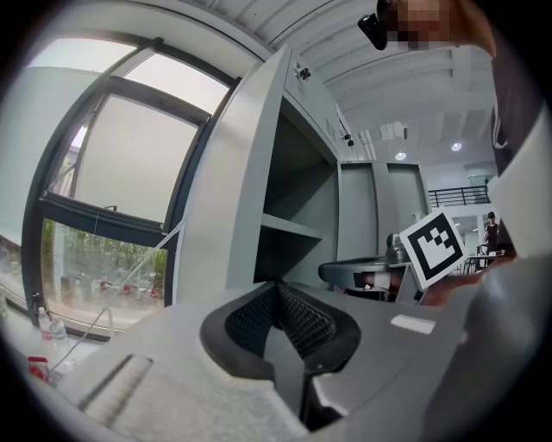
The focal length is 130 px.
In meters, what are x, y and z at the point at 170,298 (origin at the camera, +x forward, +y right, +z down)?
(0.530, -0.574, 0.434)

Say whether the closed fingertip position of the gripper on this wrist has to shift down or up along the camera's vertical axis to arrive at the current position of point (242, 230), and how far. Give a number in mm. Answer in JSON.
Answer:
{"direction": "up", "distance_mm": 42}

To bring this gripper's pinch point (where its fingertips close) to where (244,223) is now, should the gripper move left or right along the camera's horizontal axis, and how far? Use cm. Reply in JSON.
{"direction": "left", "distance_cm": 3.8}

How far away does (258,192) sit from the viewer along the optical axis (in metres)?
0.138

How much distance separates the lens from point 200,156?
0.708m

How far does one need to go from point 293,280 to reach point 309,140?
0.409 m

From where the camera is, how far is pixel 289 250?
0.433m

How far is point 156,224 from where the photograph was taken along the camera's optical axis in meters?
0.565

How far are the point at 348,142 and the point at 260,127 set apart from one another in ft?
1.471

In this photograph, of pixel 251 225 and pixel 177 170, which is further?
pixel 177 170

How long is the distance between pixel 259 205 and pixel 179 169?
824 mm

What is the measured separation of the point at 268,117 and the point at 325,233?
31.2 cm

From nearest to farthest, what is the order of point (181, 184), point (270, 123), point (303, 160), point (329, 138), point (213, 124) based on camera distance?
point (270, 123), point (329, 138), point (303, 160), point (181, 184), point (213, 124)

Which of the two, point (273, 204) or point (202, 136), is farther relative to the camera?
point (202, 136)

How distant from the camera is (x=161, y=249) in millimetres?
566

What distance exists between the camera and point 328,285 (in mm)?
315

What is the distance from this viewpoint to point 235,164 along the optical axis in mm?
153

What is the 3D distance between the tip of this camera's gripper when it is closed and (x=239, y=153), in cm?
15.7

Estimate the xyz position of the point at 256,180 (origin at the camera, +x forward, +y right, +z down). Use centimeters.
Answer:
(13.7, -2.1, -4.1)

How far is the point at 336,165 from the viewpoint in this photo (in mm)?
357

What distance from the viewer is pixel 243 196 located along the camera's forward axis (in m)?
0.125

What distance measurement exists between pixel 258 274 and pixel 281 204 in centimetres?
30.9

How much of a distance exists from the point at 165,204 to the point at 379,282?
916 mm

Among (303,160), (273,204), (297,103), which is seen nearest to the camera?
(297,103)

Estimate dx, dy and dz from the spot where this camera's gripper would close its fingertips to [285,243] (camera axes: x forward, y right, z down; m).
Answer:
(0.343, 0.025, 0.032)

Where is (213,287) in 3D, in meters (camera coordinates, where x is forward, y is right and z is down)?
(0.127, -0.069, 0.077)

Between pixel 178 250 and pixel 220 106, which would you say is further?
pixel 220 106
